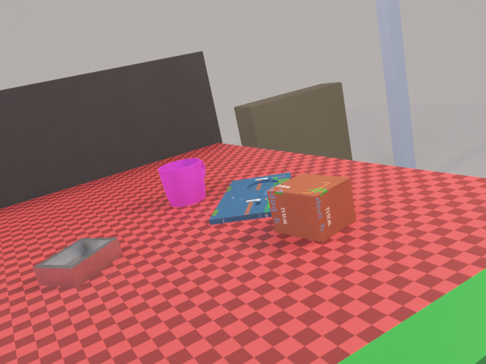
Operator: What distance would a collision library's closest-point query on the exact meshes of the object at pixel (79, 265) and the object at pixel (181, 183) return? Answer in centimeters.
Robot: 16.4 cm.
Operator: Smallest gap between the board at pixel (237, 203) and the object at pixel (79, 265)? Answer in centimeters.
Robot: 12.2 cm.
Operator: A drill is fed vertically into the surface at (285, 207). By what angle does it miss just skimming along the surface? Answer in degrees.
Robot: 0 degrees.
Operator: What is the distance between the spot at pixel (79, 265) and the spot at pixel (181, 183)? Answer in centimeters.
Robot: 23.8 cm.
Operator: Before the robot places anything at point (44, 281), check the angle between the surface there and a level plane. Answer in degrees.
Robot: 90 degrees.
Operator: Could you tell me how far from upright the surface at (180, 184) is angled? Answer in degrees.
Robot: 3 degrees.
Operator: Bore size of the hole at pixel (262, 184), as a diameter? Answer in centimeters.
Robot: 5.2 cm.
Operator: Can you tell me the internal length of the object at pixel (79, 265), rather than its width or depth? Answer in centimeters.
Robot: 6.7 cm.
